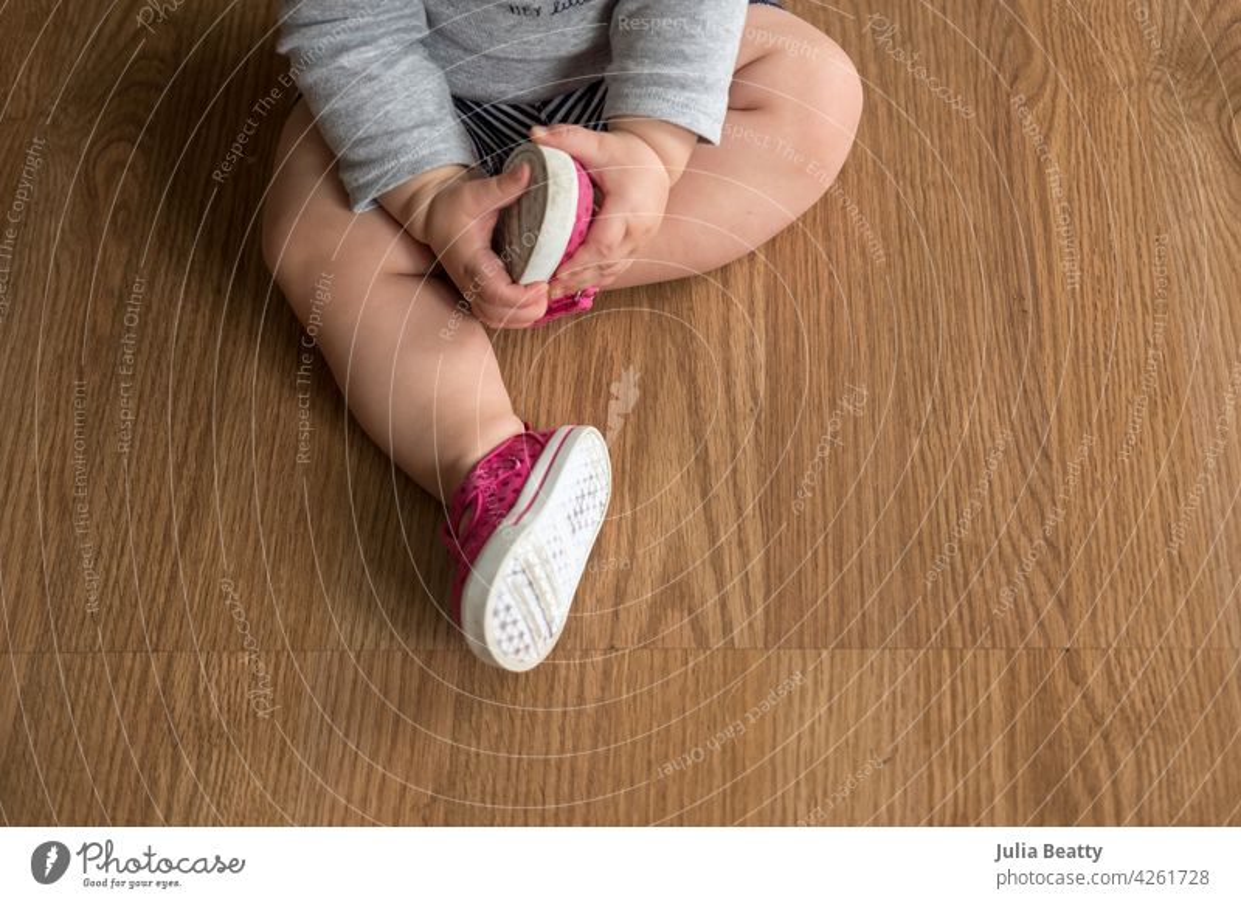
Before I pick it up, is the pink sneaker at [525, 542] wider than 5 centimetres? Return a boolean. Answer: true
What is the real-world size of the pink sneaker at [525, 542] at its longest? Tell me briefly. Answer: End to end, the pink sneaker at [525, 542] spans about 12.0 centimetres.
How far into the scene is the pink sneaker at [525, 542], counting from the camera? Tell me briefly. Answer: The camera is separated from the pink sneaker at [525, 542] by 91.4 centimetres.
